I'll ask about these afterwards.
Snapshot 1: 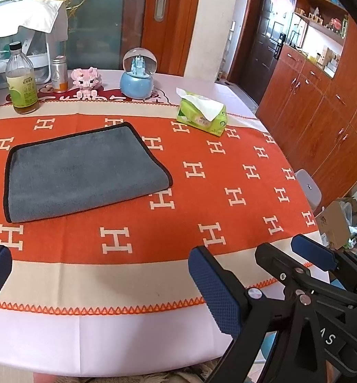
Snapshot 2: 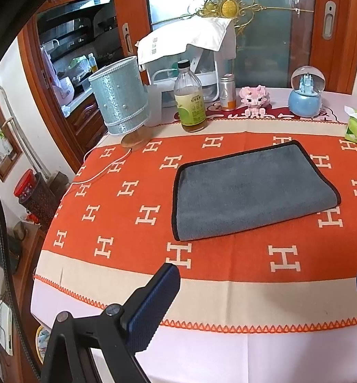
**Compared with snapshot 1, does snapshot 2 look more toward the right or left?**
left

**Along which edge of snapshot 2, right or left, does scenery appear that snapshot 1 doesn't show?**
left

